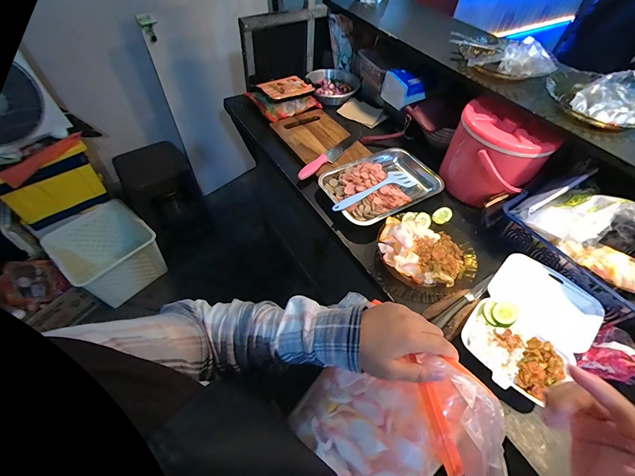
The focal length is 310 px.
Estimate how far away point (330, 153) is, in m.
0.892
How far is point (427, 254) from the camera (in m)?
0.659
